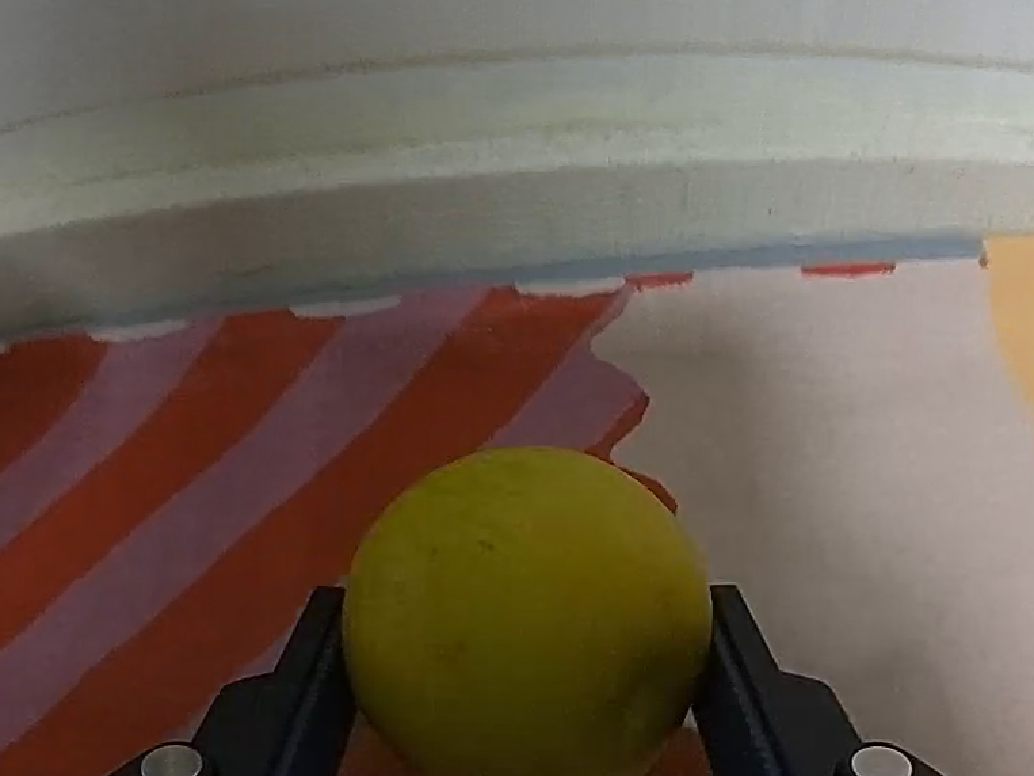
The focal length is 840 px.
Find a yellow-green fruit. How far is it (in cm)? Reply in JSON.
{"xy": [526, 627], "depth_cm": 8.8}
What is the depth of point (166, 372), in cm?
18.4
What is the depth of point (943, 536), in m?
0.157
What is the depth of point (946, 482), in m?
0.166
